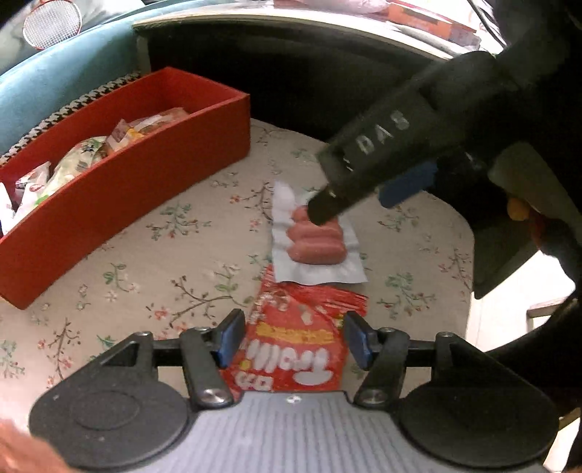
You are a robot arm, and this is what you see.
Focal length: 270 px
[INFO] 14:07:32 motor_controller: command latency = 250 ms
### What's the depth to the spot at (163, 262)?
The image puts the spot at (163, 262) at a depth of 19.3 centimetres.

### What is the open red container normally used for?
Holding and storing small items.

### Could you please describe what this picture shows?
The picture shows black gripper equipment above a pale surface with a flower pattern, on which there are small packets and an open red container holding further items.

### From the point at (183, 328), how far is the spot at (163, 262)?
The distance from the point at (183, 328) to the spot at (163, 262) is 5.6 centimetres.

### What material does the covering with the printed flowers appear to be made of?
It appears to be made of fabric.

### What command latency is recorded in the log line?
The recorded command latency is 250 ms.

